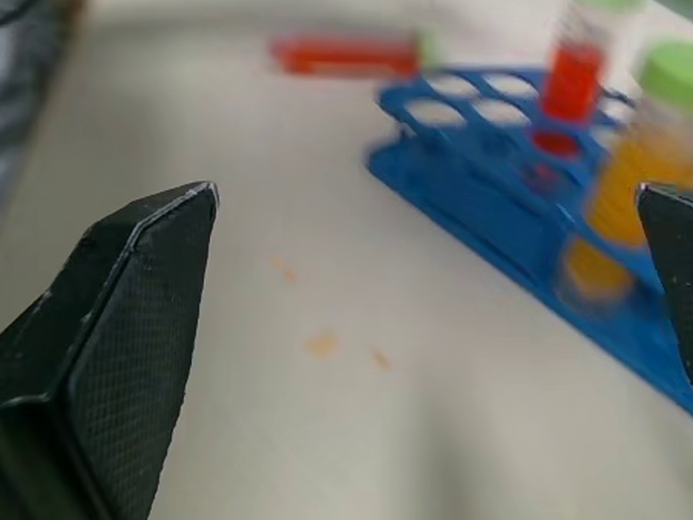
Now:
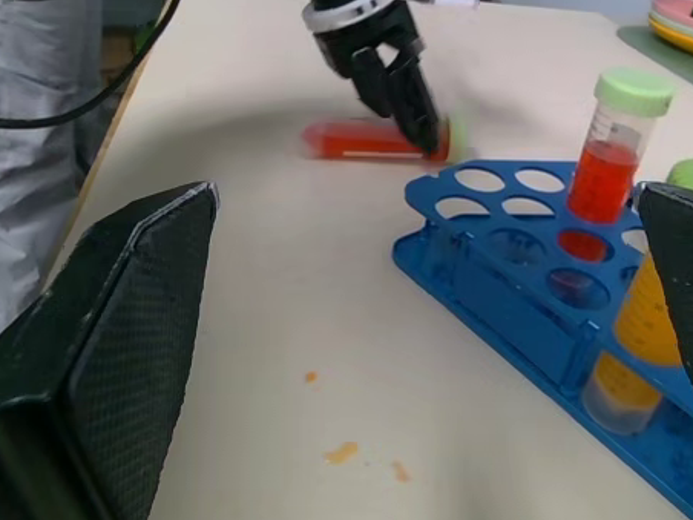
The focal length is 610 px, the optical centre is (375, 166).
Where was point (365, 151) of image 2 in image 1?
[336, 64]
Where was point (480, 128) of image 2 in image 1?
[451, 40]
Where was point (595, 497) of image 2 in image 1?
[567, 373]
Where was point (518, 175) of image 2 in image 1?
[492, 81]
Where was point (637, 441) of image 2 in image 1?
[605, 321]
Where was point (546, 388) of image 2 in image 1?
[520, 280]
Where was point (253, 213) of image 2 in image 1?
[225, 127]
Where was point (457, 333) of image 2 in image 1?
[433, 233]
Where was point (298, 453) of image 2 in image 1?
[281, 344]
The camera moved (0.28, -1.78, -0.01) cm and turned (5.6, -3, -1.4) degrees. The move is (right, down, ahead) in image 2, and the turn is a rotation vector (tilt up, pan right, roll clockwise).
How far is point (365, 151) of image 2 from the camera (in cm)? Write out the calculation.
Match in image 1: (336, 64)
Lens distortion: small
Without the rotation = (336, 64) rotated by (-5.6, 3, 1.4) degrees = (370, 124)
Shift in y = 124 − 151 = -27 px
Pixels from centre = 124 − 166 = -42 px
Depth = (focal length × move down − pixels from centre × move ahead) / shift = (610 × (-1.78) − (-42) × (-0.01)) / (-27) = (-1085.8 − 0.42) / (-27) = -1086.22 / (-27) = 40.2 cm
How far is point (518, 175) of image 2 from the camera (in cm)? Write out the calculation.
Match in image 1: (492, 81)
Lens distortion: small
Without the rotation = (492, 81) rotated by (-5.6, 3, 1.4) degrees = (526, 144)
Shift in y = 144 − 175 = -31 px
Pixels from centre = 144 − 166 = -22 px
Depth = (focal length × move down − pixels from centre × move ahead) / shift = (610 × (-1.78) − (-22) × (-0.01)) / (-31) = (-1085.8 − 0.22) / (-31) = -1086.02 / (-31) = 35.0 cm
